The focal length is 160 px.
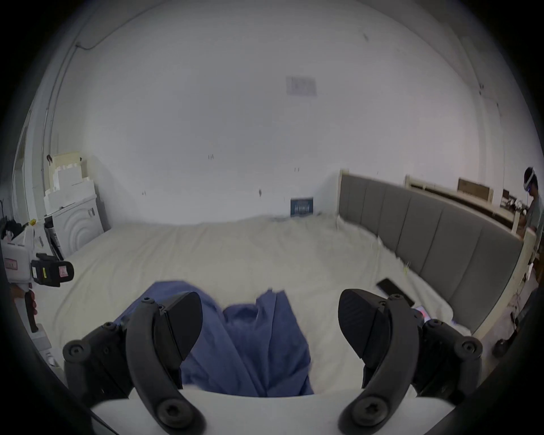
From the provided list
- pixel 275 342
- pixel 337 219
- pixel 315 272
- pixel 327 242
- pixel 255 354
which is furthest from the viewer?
pixel 337 219

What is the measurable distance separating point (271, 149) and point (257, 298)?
95.4 centimetres

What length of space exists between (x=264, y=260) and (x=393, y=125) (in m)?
1.590

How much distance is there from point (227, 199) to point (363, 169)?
1.119m

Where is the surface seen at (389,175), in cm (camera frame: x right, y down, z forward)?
(108.0, -39.1, 120.4)

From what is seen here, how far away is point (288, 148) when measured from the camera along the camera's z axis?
107.6cm

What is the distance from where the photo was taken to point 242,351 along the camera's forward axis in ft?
0.947

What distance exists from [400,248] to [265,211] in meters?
0.919

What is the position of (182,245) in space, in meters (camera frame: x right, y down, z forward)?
(-0.481, 0.151, 0.774)

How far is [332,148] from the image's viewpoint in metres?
1.097

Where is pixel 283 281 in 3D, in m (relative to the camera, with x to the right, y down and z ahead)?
(0.038, 0.219, 0.530)

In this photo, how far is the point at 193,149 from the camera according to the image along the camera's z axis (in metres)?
1.006

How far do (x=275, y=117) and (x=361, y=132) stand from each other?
0.713 metres

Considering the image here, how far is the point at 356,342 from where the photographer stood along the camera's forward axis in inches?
2.70

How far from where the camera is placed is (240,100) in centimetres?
92.3

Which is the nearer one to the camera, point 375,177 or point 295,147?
point 295,147

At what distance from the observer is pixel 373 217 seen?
721mm

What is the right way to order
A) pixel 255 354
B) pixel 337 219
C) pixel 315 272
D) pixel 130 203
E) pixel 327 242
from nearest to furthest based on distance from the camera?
pixel 255 354, pixel 315 272, pixel 327 242, pixel 337 219, pixel 130 203

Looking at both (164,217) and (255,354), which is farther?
(164,217)

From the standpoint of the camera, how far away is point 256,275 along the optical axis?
561 millimetres

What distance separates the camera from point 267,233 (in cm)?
90.3

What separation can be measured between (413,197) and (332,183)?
0.763m

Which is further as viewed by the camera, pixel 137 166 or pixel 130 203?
pixel 130 203
